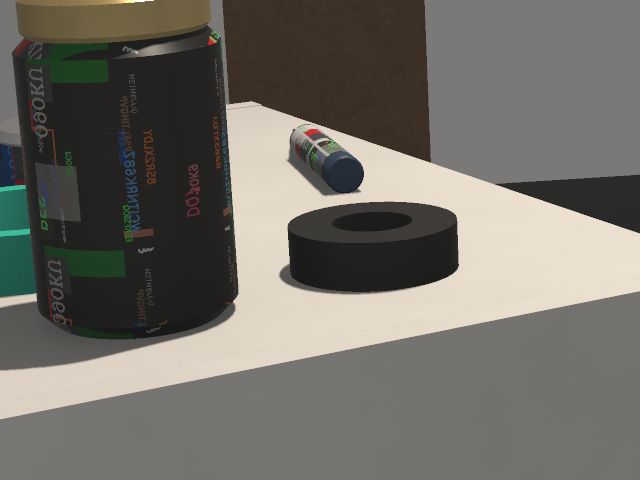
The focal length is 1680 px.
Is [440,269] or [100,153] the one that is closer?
[100,153]

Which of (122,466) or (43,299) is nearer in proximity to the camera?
(122,466)

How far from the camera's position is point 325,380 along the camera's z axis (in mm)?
564

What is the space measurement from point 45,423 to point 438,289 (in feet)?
0.567

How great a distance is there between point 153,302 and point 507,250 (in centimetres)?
16.6

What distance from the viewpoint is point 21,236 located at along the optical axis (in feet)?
2.132

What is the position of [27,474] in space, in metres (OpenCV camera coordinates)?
(-0.092, 0.073, 0.525)

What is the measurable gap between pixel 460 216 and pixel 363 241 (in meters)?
0.118

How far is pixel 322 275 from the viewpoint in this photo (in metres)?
0.638

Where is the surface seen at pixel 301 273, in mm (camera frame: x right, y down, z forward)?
(-7, 13, 648)

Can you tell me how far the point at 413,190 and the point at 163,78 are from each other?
0.248m

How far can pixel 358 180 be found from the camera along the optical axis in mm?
794

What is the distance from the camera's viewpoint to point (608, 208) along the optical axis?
5067 millimetres

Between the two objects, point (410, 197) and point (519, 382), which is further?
point (410, 197)

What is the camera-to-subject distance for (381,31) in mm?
3519

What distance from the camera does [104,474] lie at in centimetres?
53.7

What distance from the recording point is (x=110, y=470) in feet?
1.763

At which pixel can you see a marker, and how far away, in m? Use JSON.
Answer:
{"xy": [327, 158], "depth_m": 0.799}
